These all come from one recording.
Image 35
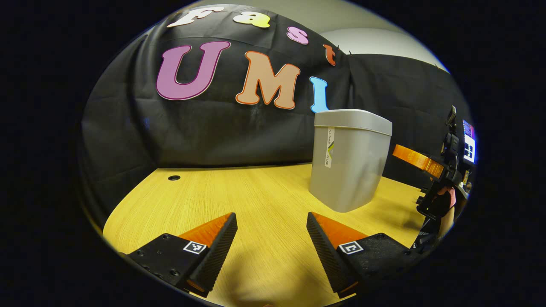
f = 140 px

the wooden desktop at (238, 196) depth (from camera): 37.4 centimeters
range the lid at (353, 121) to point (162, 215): 48.9 centimeters
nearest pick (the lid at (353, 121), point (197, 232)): Point (197, 232)
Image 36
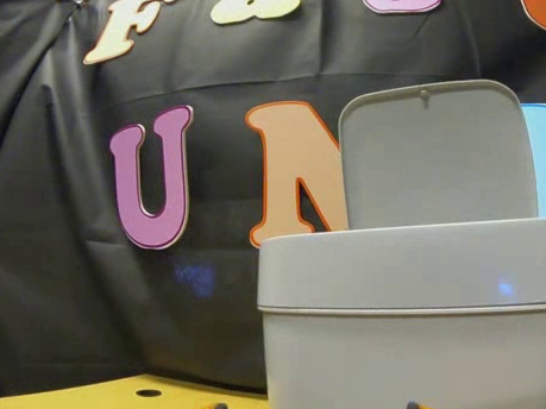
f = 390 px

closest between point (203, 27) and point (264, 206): Point (264, 206)
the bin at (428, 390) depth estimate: 15.0 centimeters
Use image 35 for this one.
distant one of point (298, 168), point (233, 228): Point (298, 168)
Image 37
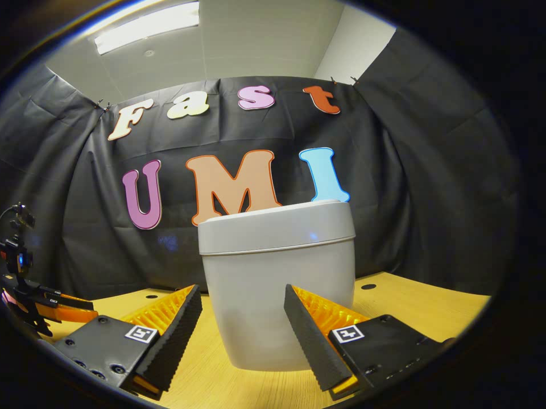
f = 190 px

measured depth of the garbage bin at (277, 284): 18.2 centimeters
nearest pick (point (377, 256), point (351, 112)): Point (377, 256)
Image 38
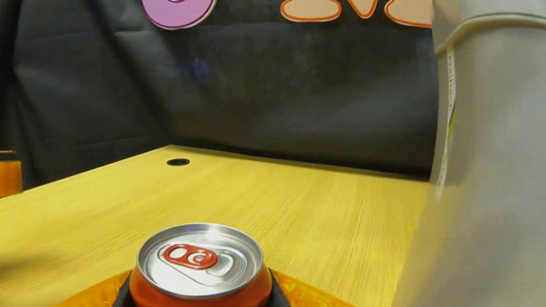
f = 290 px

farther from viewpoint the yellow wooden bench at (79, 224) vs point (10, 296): The yellow wooden bench at (79, 224)
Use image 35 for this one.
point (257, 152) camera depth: 61.8 centimeters
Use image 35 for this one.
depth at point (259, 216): 28.6 centimeters
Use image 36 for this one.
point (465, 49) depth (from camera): 67.2 centimeters
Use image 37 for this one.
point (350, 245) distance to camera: 19.3 centimeters
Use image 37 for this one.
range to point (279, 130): 74.6 centimeters
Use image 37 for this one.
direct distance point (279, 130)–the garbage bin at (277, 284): 73.4 centimeters
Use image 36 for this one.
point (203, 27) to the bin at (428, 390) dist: 95.8 centimeters
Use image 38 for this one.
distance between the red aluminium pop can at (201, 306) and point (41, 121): 77.5 centimeters
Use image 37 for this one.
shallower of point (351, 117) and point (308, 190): Point (308, 190)
